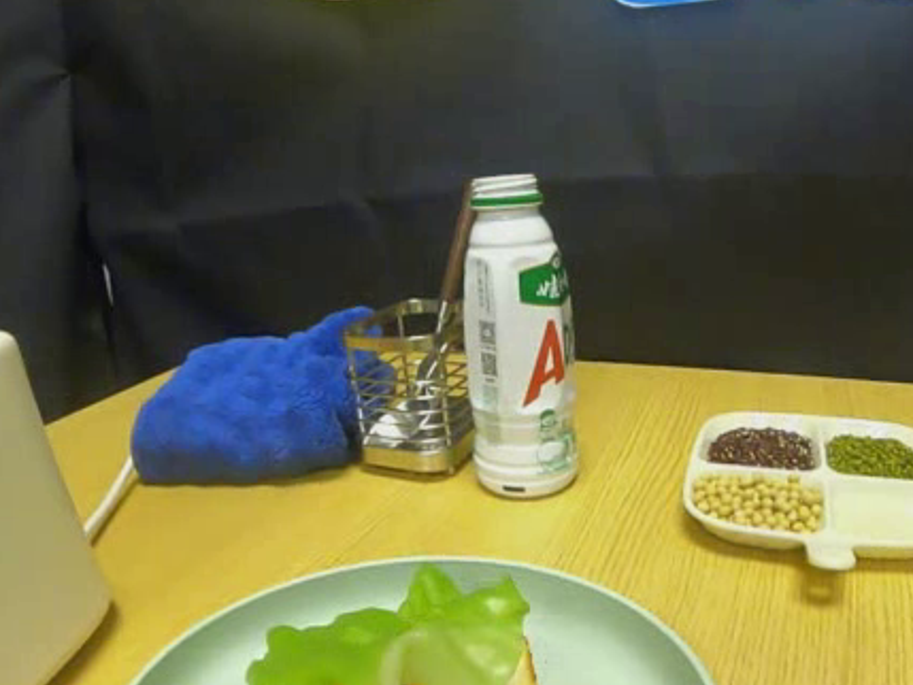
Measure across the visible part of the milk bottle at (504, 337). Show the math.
Real size ~ 6.0 cm
Opposite edges: (462, 340), (570, 334)
Size in pixels = sqrt((570 - 462)**2 + (340 - 334)**2) = 108 px
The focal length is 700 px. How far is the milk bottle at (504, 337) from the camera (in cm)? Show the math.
Distance from the camera = focal length * real size / size in pixels = 700 * 6.0 / 108 = 38.9 cm
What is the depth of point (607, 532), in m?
0.348
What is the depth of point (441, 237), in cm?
66.3
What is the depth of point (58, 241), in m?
0.960
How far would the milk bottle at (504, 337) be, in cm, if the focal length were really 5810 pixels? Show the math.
Distance from the camera = focal length * real size / size in pixels = 5810 * 6.0 / 108 = 322.8 cm
